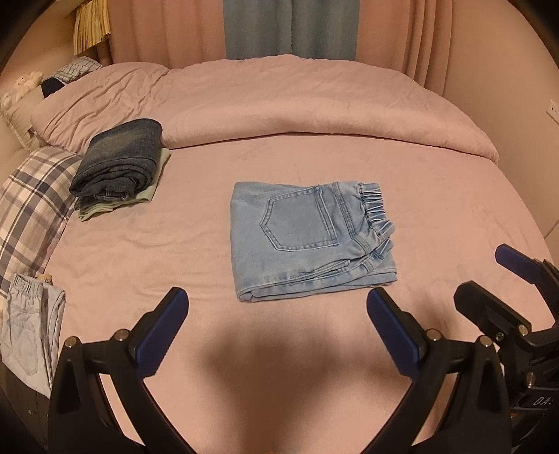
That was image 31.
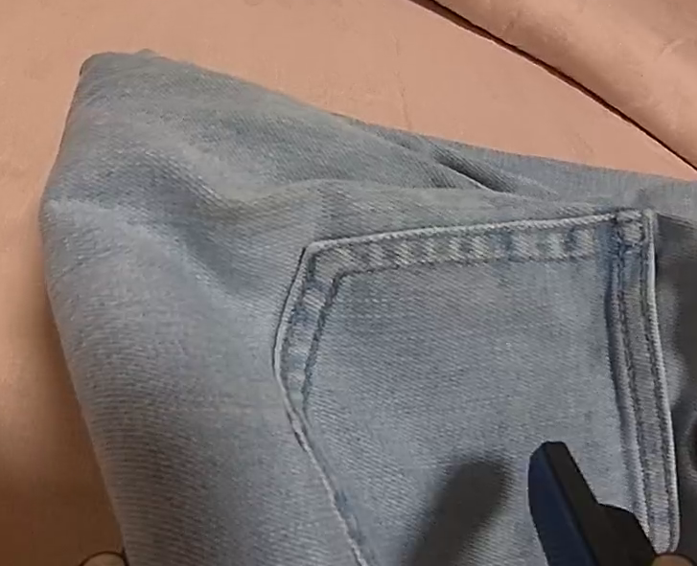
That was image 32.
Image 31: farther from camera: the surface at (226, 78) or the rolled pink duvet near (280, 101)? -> surface at (226, 78)
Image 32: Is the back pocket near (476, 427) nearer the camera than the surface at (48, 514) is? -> Yes.
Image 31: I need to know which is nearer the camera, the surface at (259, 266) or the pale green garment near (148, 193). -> surface at (259, 266)
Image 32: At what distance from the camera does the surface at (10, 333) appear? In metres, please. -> 0.175
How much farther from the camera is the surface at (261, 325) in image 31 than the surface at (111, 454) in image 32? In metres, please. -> 0.149
